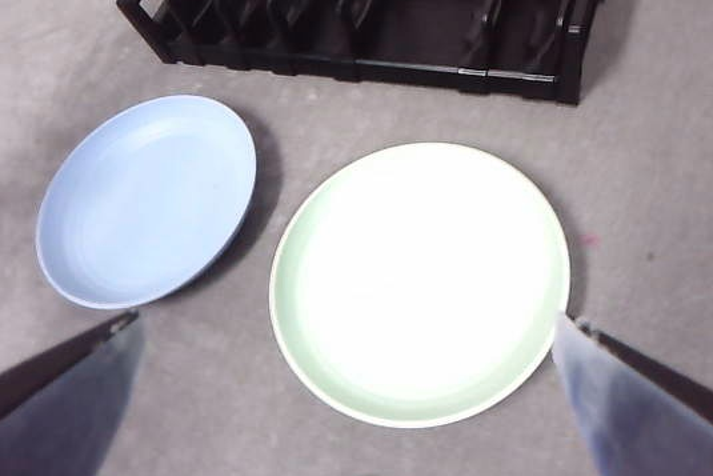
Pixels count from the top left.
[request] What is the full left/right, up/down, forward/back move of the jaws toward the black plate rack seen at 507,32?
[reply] Right 11.9 centimetres, up 3.1 centimetres, forward 39.6 centimetres.
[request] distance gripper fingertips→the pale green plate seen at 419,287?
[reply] 28.8 centimetres.
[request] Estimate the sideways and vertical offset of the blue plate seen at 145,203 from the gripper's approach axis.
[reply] Left 18.6 centimetres, down 11.0 centimetres.
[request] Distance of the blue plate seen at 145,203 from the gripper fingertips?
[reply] 43.1 centimetres.
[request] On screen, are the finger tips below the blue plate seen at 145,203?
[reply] Yes.
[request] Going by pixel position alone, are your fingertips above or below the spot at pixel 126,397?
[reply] Above.
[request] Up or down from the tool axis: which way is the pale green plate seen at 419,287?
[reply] Down.
